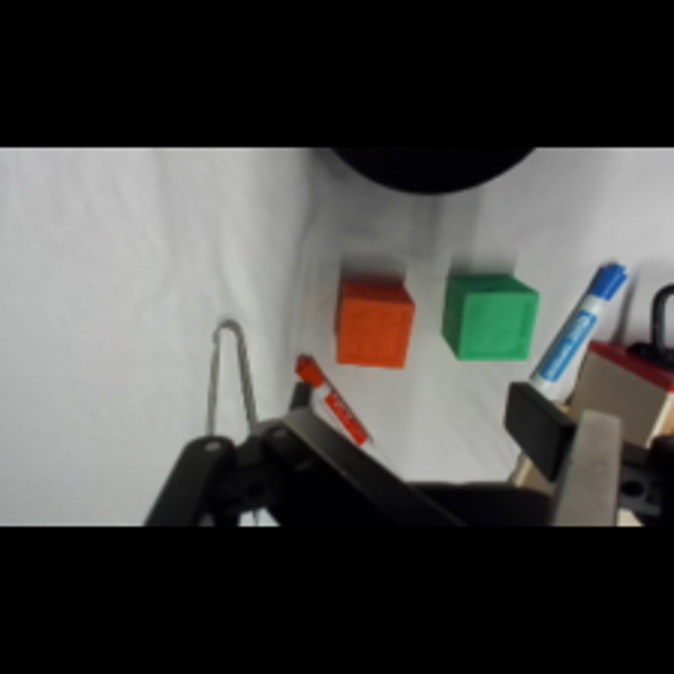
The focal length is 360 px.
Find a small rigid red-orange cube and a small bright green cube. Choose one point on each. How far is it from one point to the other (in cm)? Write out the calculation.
Small rigid red-orange cube: pixel (374, 320), depth ≈ 28.0 cm
Small bright green cube: pixel (488, 314), depth ≈ 28.1 cm
Gap in the image plane ≈ 8.8 cm
Depth gap = 28.1 - 28.0 = 0.1 cm
Total distance = √(gap in the image plane² + depth gap²) = √(8.8² + 0.1²) = 8.8 cm
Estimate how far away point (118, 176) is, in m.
0.286
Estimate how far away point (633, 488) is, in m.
0.102
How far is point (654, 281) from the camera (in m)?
0.320
